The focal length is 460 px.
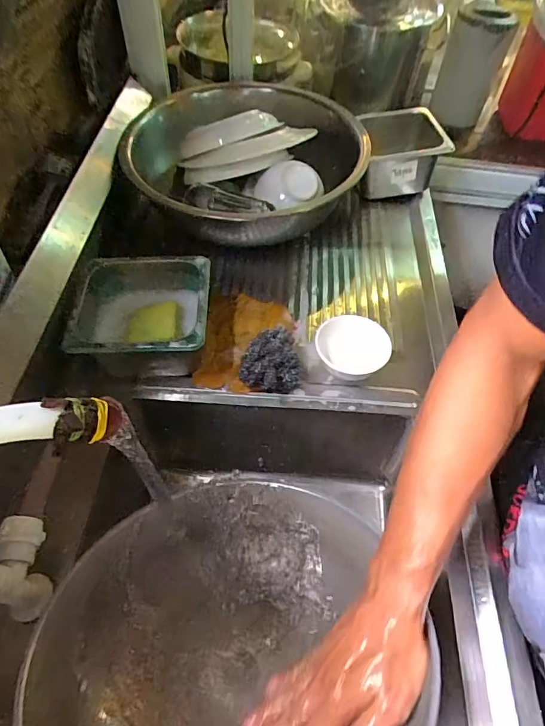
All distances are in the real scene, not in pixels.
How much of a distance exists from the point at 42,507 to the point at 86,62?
2.301ft

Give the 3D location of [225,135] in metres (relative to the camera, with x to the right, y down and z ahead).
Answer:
(-0.079, -0.386, 0.774)

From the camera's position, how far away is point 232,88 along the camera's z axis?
0.884 meters

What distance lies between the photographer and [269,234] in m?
0.755

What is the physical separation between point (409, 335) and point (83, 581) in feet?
2.468

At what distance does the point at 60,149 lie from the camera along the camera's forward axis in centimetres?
72.3

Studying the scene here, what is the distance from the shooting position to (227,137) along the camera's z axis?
2.560 ft

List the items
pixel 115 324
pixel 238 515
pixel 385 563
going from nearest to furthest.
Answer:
1. pixel 385 563
2. pixel 238 515
3. pixel 115 324

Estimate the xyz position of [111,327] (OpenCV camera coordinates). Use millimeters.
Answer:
(-216, -48, 612)

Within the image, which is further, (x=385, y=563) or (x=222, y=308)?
(x=222, y=308)

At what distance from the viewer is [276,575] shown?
0.509 metres

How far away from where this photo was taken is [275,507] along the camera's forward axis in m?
0.535

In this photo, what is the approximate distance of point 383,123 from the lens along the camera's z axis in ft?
2.927

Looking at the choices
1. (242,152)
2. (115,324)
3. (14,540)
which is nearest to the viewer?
(14,540)

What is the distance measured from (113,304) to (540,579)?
1.868 ft

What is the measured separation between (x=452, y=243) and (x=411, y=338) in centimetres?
39.2

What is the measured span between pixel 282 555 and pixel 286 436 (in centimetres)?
28.5

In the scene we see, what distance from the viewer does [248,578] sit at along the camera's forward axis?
510 millimetres

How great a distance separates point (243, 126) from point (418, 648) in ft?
2.611

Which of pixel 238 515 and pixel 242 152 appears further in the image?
pixel 242 152

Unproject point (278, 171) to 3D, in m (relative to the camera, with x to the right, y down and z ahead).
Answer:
(0.009, -0.317, 0.755)

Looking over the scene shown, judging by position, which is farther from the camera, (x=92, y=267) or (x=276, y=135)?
(x=276, y=135)

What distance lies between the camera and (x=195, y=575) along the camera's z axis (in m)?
0.506
